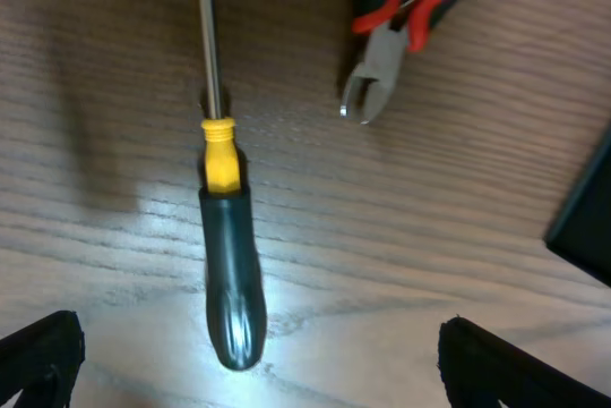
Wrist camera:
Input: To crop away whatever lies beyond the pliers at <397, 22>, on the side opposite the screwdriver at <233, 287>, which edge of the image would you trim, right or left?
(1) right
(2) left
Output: 1
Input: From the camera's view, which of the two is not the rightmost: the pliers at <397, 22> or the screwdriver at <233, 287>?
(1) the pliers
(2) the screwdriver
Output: 2
